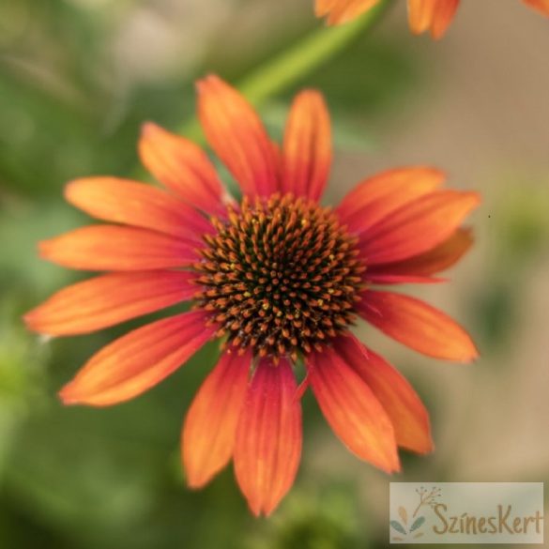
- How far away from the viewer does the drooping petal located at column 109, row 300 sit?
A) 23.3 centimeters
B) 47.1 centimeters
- A) 23.3 centimeters
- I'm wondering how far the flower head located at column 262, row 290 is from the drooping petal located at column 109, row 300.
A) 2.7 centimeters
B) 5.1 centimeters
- A) 2.7 centimeters
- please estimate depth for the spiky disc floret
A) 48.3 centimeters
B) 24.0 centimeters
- B) 24.0 centimeters
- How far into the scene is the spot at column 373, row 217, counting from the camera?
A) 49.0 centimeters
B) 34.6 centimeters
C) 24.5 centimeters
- C) 24.5 centimeters
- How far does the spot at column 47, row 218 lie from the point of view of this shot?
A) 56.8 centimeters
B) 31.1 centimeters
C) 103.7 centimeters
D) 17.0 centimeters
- B) 31.1 centimeters
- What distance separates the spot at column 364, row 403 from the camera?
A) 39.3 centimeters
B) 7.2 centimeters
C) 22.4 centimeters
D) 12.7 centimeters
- C) 22.4 centimeters
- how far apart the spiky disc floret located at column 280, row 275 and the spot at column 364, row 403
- 3.0 centimeters
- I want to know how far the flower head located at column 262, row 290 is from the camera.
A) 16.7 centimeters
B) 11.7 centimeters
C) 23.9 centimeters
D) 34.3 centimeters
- C) 23.9 centimeters
